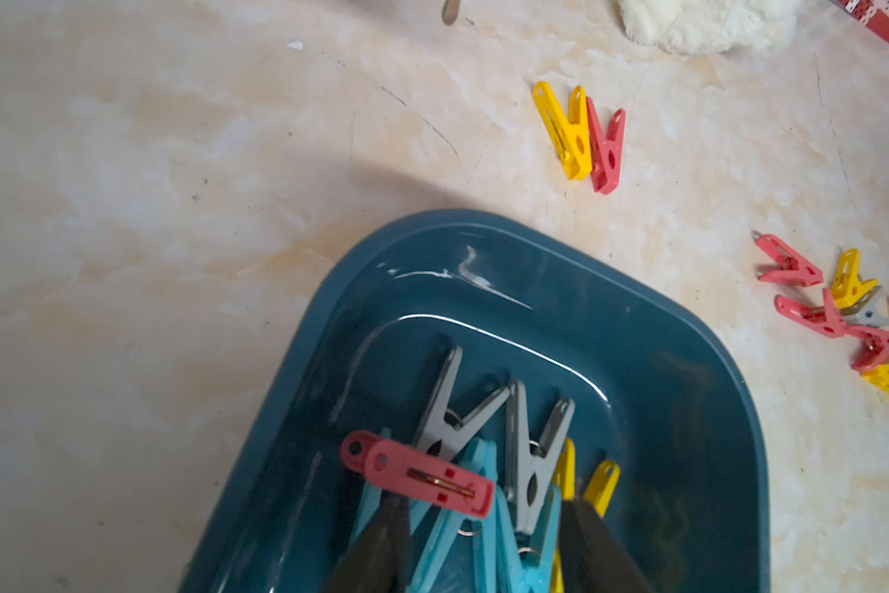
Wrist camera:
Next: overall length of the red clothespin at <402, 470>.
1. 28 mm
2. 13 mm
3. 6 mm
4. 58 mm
4
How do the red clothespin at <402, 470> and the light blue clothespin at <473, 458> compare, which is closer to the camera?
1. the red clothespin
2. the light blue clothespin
1
